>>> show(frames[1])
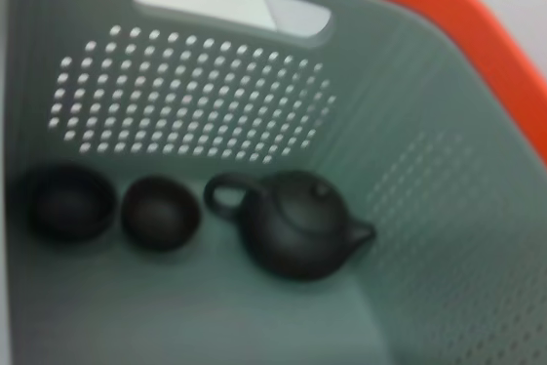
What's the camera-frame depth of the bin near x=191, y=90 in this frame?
347 mm
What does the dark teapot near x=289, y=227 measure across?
85 mm
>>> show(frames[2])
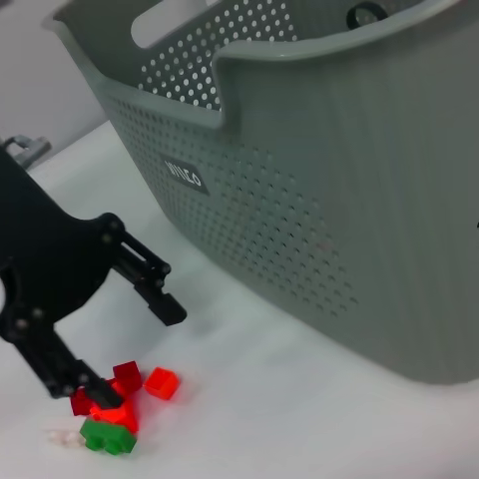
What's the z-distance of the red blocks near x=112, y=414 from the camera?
369 mm
